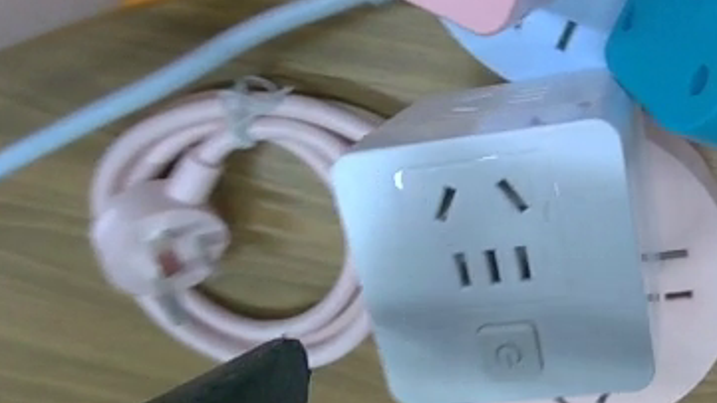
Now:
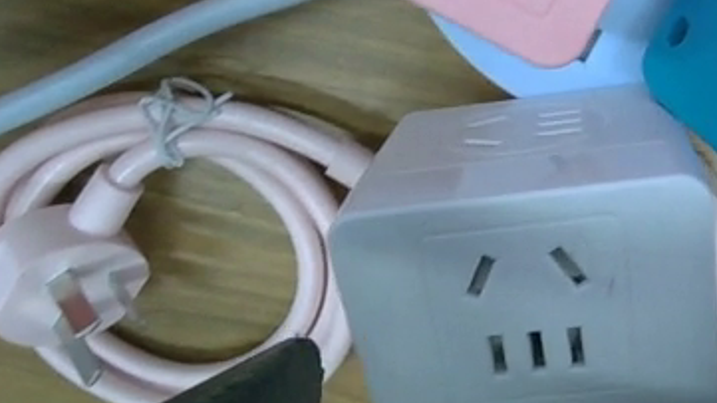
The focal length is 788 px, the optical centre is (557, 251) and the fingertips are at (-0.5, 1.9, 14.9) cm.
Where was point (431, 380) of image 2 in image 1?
[412, 291]
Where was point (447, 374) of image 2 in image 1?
[424, 287]
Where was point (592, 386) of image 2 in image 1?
[538, 297]
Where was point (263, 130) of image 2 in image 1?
[317, 117]
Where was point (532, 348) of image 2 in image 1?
[489, 264]
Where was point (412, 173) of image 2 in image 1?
[400, 129]
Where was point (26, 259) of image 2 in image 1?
[133, 220]
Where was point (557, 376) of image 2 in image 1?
[509, 288]
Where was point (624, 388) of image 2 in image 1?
[564, 299]
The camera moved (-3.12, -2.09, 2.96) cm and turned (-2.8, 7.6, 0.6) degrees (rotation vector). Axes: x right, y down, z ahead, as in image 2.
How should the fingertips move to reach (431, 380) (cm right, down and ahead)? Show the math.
In image 1: (412, 291)
Lens distortion: small
With the camera's turn undone = (412, 291) rotated by (2.8, -7.6, -0.6) degrees = (301, 255)
Shift in x = 301 - 431 = -130 px
Pixels from centre = 301 - 557 = -256 px
Depth = (focal length · move right - pixels from centre · move ahead) / shift = (788 · (-3.12) - (-256) · 2.96) / (-130) = (-2458.56 - (-757.76)) / (-130) = -1700.8 / (-130) = 13.1 cm
Right of the camera = (x - centre x) · depth / focal length = (431 - 557) · 13.1 / 788 = -2.1 cm
Down from the camera = (y - centre y) · depth / focal length = (380 - 251) · 13.1 / 788 = 2.1 cm
Offset = (right, down, depth) - fingertips = (-2.1, 2.1, 13.1) - (-0.5, 1.9, 14.9) = (-1.6, 0.2, -1.8) cm
Would closing now pinch that exact spot? maybe
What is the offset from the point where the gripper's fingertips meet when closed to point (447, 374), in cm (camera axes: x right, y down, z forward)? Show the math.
In image 1: (424, 287)
Lens distortion: small
With the camera's turn undone = (424, 287) rotated by (2.8, -7.6, -0.6) degrees = (314, 251)
Shift in x = 314 - 447 = -133 px
Pixels from centre = 314 - 557 = -243 px
Depth = (focal length · move right - pixels from centre · move ahead) / shift = (788 · (-3.12) - (-243) · 2.96) / (-133) = (-2458.56 - (-719.28)) / (-133) = -1739.28 / (-133) = 13.1 cm
Right of the camera = (x - centre x) · depth / focal length = (447 - 557) · 13.1 / 788 = -1.8 cm
Down from the camera = (y - centre y) · depth / focal length = (374 - 251) · 13.1 / 788 = 2.0 cm
Offset = (right, down, depth) - fingertips = (-1.8, 2.0, 13.1) - (-0.5, 1.9, 14.9) = (-1.3, 0.1, -1.8) cm
Would closing now pinch that exact spot? maybe
